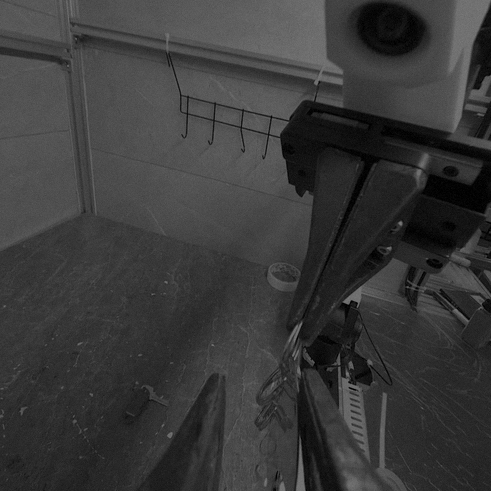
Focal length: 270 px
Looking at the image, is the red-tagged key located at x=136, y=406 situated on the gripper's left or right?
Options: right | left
left
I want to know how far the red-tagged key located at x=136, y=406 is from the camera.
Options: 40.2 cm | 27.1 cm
40.2 cm
